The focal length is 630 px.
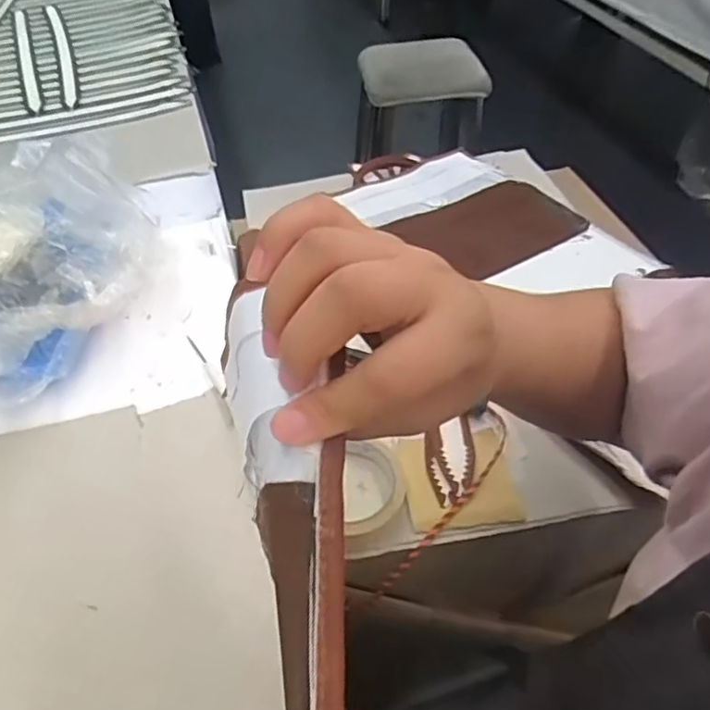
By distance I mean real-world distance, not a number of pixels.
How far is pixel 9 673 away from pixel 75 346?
0.28 m

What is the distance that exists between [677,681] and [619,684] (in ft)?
0.09

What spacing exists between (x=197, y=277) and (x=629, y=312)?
17.65 inches

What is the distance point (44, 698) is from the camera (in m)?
0.39

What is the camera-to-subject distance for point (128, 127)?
3.008 feet

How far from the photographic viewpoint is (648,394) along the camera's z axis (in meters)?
0.33

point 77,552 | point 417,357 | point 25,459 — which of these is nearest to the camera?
point 417,357

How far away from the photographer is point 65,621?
423mm

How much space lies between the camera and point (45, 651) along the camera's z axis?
40.8 centimetres

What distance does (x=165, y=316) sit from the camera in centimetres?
63.2

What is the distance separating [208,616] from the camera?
1.416 feet

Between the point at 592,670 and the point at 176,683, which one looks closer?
the point at 592,670

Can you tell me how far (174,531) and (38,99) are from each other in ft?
2.90

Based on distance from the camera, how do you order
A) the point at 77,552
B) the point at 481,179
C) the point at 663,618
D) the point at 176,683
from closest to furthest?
the point at 663,618 < the point at 176,683 < the point at 77,552 < the point at 481,179

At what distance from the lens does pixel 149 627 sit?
425 mm

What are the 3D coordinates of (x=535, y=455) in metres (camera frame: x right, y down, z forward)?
(0.144, 0.083, 0.535)

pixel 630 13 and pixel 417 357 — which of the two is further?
pixel 630 13

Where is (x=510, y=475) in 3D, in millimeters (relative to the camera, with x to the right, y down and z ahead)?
(121, 98, 524)

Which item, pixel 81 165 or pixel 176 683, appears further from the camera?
pixel 81 165

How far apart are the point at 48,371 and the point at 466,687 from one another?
434 millimetres

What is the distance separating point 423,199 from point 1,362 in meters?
0.51

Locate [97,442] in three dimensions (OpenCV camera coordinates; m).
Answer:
(-0.227, 0.077, 0.527)

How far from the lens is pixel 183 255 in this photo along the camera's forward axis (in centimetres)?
69.1
